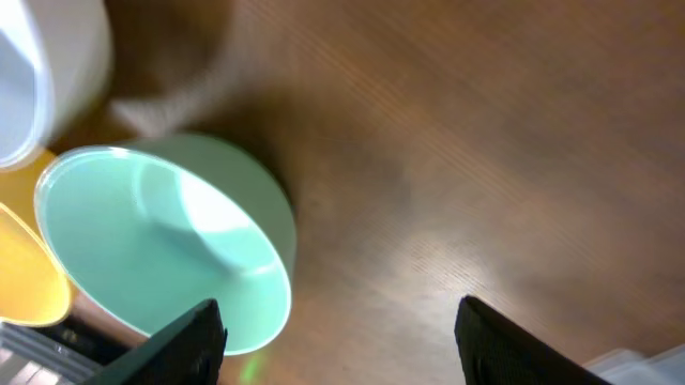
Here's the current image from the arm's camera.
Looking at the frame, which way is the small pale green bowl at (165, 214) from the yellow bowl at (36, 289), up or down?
up
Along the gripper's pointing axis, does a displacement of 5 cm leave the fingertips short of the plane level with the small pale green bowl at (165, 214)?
yes
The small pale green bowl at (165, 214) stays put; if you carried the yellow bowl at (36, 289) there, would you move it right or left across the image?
right
